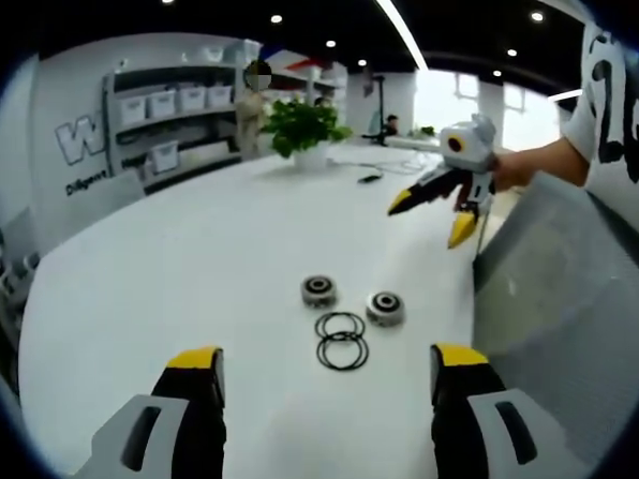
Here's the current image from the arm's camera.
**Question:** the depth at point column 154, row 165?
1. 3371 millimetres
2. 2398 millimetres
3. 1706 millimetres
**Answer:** 3

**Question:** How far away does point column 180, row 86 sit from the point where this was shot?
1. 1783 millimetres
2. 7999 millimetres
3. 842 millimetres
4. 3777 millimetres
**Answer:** 1

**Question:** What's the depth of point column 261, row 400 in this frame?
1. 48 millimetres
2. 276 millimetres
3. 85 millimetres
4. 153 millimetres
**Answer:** 4

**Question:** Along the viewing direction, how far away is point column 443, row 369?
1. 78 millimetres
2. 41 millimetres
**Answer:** 1

